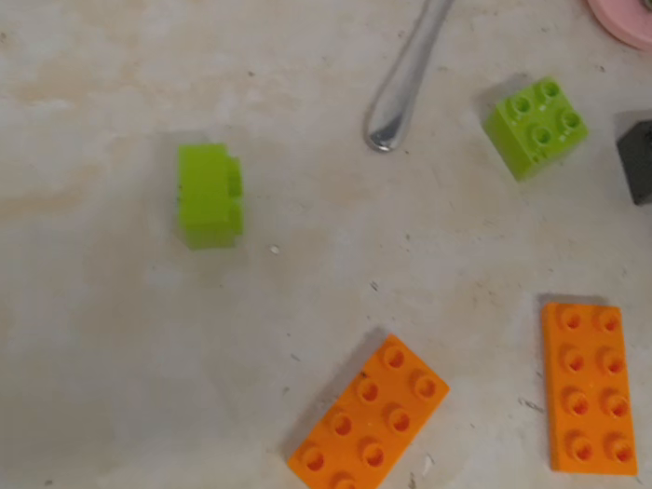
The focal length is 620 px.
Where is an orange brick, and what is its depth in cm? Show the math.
Position in the image: (349, 454)
Edge pixels: (335, 402), (402, 454)
Span in pixels = sqrt((402 - 335)**2 + (454 - 402)**2) = 85 px
Actual span ~ 3.1 cm
Depth = focal length * actual span / span in pixels = 620 * 3.1 / 85 = 22.6 cm
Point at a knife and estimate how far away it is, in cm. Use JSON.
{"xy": [387, 119], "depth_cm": 28.8}
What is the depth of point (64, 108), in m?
0.28
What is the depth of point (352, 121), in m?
0.29
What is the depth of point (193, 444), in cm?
24.1
